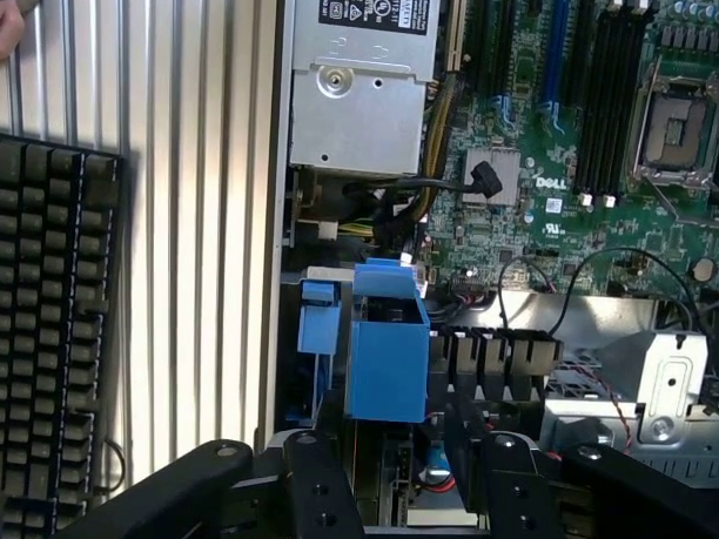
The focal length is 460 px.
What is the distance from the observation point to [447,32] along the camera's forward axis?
35.4 cm

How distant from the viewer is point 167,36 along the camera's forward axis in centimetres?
36.6

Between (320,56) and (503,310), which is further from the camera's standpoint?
(503,310)

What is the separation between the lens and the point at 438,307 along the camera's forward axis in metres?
0.40

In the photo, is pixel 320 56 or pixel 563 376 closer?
pixel 320 56

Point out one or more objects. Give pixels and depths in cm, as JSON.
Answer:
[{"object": "black keyboard", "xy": [38, 343], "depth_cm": 36.6}]

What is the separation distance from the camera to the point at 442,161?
0.989 ft

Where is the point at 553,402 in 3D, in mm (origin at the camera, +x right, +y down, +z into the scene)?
(143, 97, 336)

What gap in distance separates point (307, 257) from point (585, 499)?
204 millimetres

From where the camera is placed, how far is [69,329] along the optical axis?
369 mm

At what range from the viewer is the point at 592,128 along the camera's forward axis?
381 mm

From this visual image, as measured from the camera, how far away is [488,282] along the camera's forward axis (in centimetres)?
39.9

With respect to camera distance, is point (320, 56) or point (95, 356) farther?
point (95, 356)

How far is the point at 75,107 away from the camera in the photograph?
368 mm

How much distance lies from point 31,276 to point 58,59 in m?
0.17

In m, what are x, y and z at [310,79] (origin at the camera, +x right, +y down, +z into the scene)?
(-0.023, -0.090, 0.220)

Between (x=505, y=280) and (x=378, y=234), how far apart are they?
0.469 ft

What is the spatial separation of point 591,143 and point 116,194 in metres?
0.39
